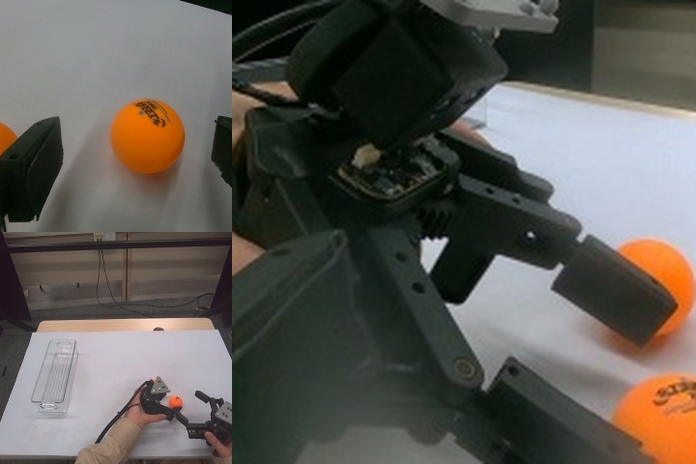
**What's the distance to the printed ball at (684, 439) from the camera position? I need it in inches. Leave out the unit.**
5.1

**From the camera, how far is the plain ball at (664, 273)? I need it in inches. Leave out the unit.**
8.1

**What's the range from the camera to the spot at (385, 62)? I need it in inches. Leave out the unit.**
5.4

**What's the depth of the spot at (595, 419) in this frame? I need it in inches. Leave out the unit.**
4.8

